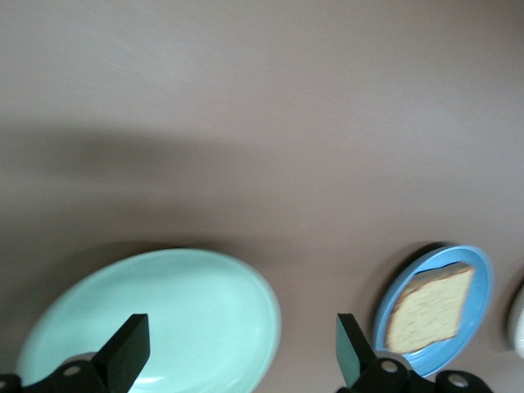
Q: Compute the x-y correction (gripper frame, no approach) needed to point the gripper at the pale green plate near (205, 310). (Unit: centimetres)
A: Go 4 centimetres to the left and 5 centimetres down.
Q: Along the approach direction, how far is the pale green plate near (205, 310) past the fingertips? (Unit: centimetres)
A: Roughly 12 centimetres.
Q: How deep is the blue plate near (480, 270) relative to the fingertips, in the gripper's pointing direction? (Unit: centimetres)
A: 25 centimetres ahead.
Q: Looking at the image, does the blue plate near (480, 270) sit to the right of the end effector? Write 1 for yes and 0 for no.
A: 1
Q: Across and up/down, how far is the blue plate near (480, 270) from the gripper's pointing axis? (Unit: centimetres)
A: The alignment correction needed for the blue plate near (480, 270) in the tool frame is 30 centimetres to the right and 5 centimetres down.
